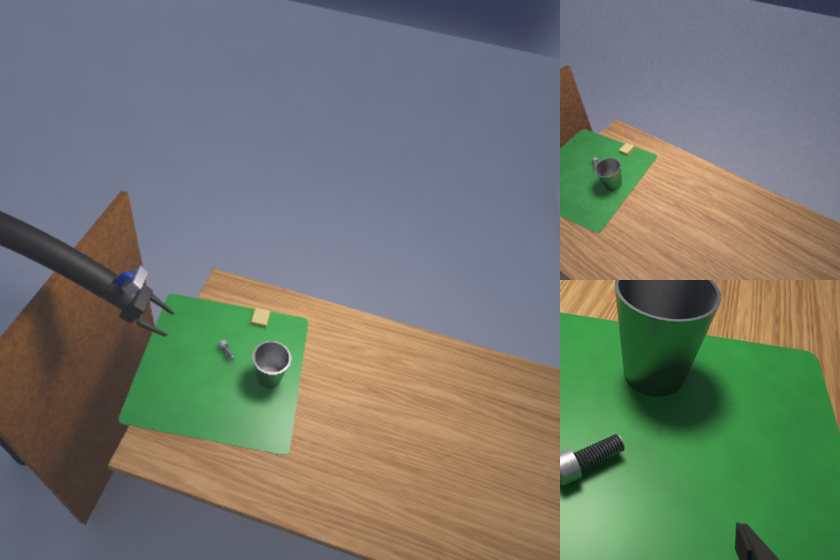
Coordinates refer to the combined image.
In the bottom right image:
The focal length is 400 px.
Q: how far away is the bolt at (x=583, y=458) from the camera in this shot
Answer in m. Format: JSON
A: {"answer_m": 0.296}
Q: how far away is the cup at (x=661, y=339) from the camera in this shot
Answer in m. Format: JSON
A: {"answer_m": 0.314}
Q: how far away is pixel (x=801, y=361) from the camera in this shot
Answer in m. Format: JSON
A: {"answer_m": 0.458}
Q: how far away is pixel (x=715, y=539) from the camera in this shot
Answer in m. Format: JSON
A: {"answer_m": 0.297}
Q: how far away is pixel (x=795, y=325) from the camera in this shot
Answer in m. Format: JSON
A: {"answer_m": 0.508}
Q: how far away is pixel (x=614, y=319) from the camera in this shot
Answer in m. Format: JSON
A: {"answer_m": 0.446}
